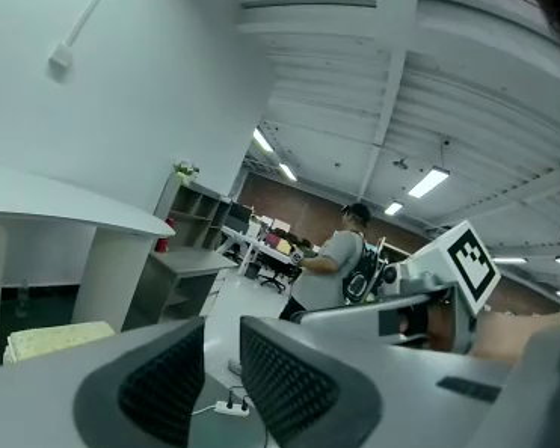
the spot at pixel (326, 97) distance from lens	2.46 m
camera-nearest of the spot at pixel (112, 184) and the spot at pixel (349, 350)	the spot at pixel (349, 350)
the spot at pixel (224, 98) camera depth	1.73 m
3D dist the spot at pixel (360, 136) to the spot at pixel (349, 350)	3.37 m
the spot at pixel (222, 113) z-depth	1.80 m
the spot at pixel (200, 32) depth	1.21 m
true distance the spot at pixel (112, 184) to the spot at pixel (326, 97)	2.41 m
